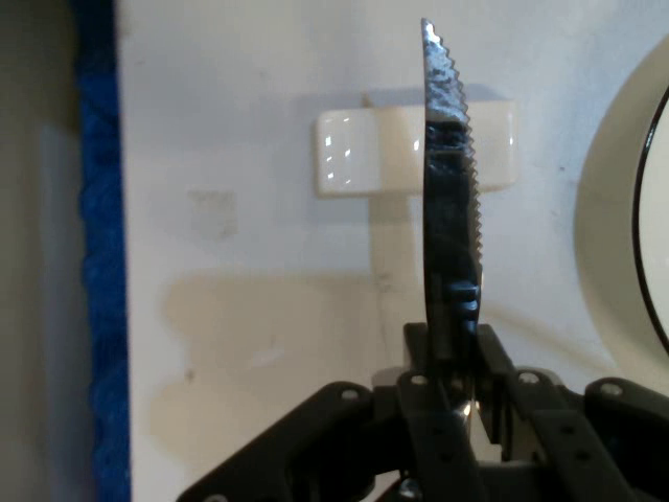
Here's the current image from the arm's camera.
Please tell me the depth of the serrated knife blade @ (451, 177) as seen from the camera. I need it in cm. No need to be exact. Answer: 17 centimeters
In three-dimensional space, how far apart are the surface at (465, 322) and the small white rest block @ (355, 152) in cm? No need to be exact. Answer: 9 centimeters
does the surface at (465, 322) exceed 10 centimeters in distance from the camera
Write 1 for yes and 0 for no. Answer: 1
Which of the surface at (209, 139) and the surface at (12, 223) is at the front, depth-wise? Answer: the surface at (209, 139)
Which is further off, the surface at (81, 395) or the surface at (538, 286)? Answer: the surface at (81, 395)
Estimate the distance from the camera to the small white rest block @ (355, 152). I need it in cm. No need to be exact. Answer: 24 centimeters
